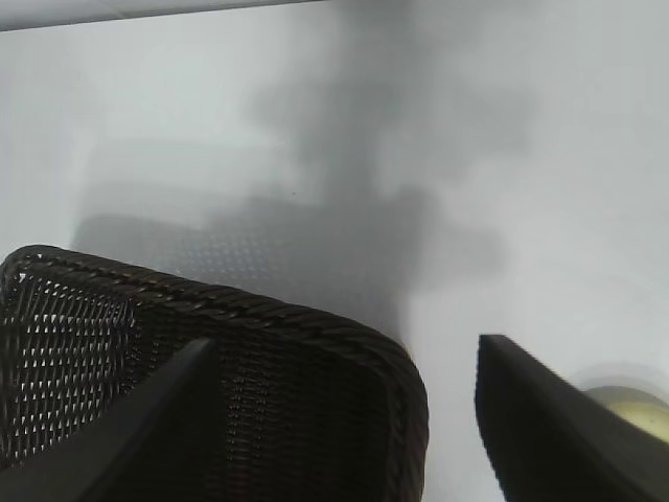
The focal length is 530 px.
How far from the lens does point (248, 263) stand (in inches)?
14.77

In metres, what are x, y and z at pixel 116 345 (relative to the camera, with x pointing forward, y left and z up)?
(0.394, 0.162, -0.078)

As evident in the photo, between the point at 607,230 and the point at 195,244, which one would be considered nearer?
the point at 607,230

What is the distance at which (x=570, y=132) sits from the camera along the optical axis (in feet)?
1.002

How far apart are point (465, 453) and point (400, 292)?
96 mm

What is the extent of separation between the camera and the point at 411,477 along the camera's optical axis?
0.200 m

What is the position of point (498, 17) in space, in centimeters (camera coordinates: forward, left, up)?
(33.6, -9.9, 13.8)

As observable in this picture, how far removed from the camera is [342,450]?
1.049 ft

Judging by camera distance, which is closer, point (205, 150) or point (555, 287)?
point (555, 287)

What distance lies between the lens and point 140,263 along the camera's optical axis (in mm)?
414

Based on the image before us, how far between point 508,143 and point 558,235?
62mm

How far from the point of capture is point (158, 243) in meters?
0.411

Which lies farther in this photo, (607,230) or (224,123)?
(224,123)

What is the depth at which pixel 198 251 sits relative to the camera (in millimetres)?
395

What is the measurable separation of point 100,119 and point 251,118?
0.503ft

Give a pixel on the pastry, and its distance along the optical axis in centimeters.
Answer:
(632, 406), 26.9 centimeters

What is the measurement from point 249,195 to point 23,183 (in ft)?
0.792

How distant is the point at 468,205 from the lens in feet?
1.052
